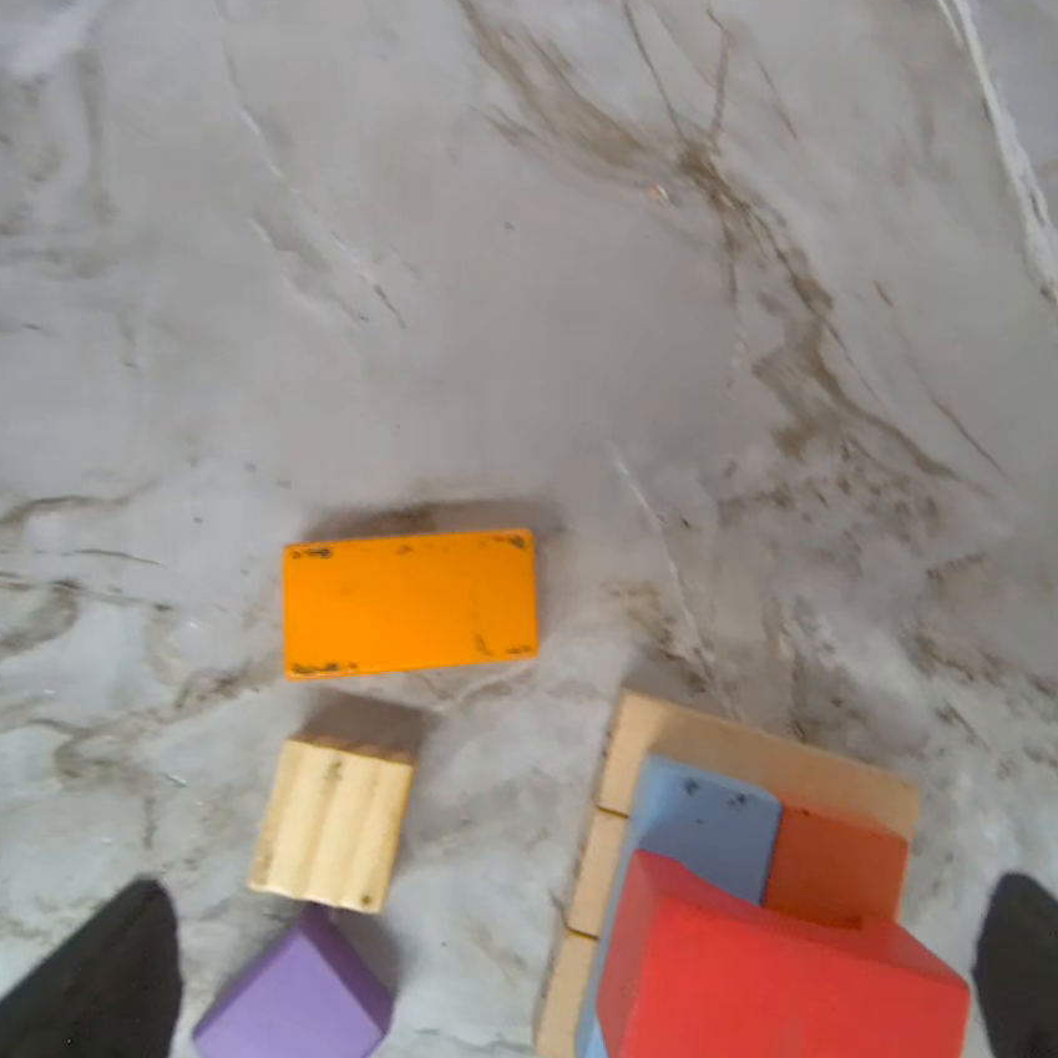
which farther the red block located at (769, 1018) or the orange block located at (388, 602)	orange block
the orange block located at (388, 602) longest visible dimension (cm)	6
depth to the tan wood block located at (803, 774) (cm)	20
